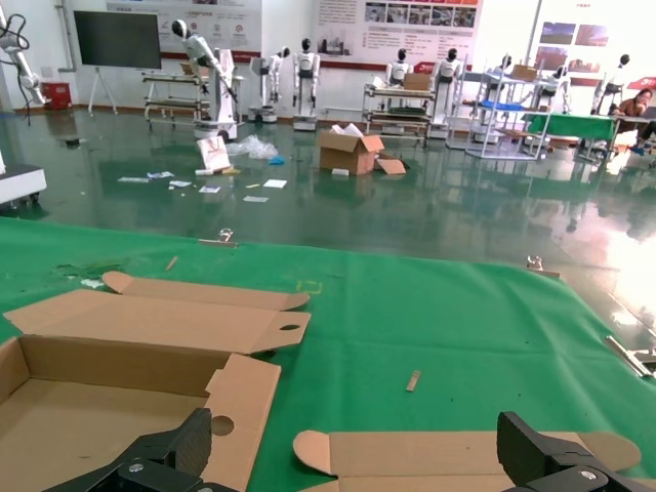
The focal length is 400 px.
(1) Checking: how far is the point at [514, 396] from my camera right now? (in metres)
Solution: 0.434
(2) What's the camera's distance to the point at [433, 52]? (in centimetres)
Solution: 573.0
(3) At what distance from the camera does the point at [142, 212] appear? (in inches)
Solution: 112.4
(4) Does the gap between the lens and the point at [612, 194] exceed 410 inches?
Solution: no
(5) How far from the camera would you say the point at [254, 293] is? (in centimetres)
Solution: 60.1
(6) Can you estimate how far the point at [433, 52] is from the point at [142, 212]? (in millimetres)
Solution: 4767
